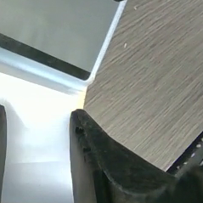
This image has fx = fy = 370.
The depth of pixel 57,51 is 17cm.
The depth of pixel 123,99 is 23cm.
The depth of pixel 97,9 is 19cm.
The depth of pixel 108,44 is 20cm.
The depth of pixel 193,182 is 4cm.
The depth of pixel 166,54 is 26cm.
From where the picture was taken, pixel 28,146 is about 18cm away.
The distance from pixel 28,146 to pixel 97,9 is 8cm.
